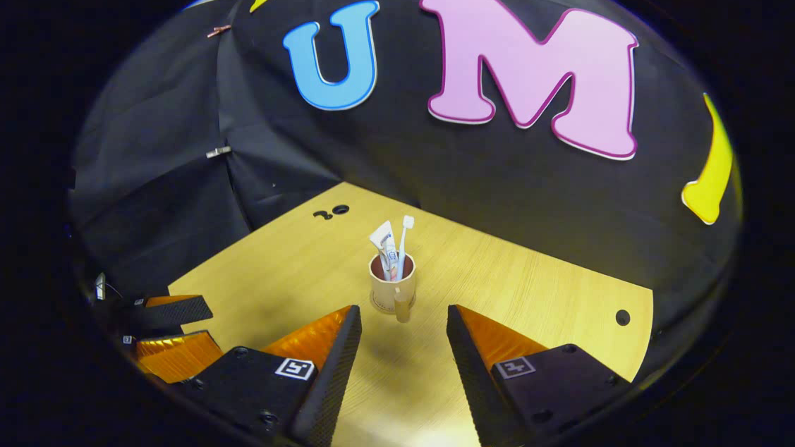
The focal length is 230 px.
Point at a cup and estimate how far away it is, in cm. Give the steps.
Location: (383, 292)
Endpoints: (371, 285), (414, 283)
Apparent size = √((414 − 371)² + (285 − 283)²) = 43 px
Real size ≈ 6.9 cm
Distance from the camera = focal length × real size ÷ apparent size = 230 × 6.9 ÷ 43 = 36.9 cm
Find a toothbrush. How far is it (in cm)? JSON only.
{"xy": [402, 260], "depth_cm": 35.7}
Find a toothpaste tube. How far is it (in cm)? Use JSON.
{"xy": [383, 235], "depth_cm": 34.1}
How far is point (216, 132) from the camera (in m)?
0.638
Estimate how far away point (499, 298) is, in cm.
38.2
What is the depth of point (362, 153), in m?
0.563
